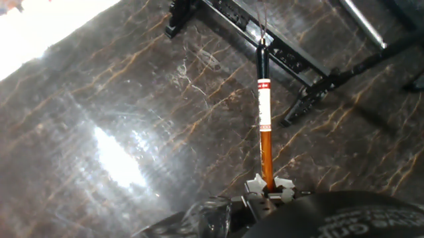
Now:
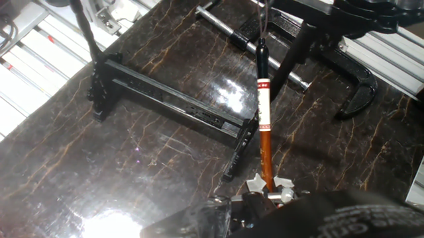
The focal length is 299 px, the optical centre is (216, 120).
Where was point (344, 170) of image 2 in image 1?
[398, 141]
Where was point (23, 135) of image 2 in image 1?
[92, 34]
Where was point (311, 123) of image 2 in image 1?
[378, 87]
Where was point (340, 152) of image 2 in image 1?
[399, 123]
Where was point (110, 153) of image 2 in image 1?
[176, 72]
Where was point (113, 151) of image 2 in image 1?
[178, 71]
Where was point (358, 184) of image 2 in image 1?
[408, 157]
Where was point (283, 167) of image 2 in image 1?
[341, 125]
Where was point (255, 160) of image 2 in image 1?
[315, 113]
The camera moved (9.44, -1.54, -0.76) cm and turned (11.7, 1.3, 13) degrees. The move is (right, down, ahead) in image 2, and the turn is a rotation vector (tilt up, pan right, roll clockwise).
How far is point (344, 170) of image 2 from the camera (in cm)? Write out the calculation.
In image 1: (398, 141)
Lens distortion: small
Corrected for the turn = (398, 141) rotated by (-11.7, -1.3, -13) degrees = (400, 161)
Shift in x = 400 - 344 = 56 px
Pixels from centre = 400 - 216 = 184 px
Depth = (focal length × move right - pixels from centre × move ahead) / shift = (299 × 9.44 - 184 × (-0.76)) / 56 = (2822.56 - (-139.84)) / 56 = 2962.4 / 56 = 52.9 cm
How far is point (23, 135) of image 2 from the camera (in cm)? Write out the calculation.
In image 1: (92, 34)
Lens distortion: small
Corrected for the turn = (92, 34) rotated by (-11.7, -1.3, -13) degrees = (78, 126)
Shift in x = 78 - 23 = 55 px
Pixels from centre = 78 - 216 = -138 px
Depth = (focal length × move right - pixels from centre × move ahead) / shift = (299 × 9.44 - (-138) × (-0.76)) / 55 = (2822.56 - 104.88) / 55 = 2717.68 / 55 = 49.4 cm
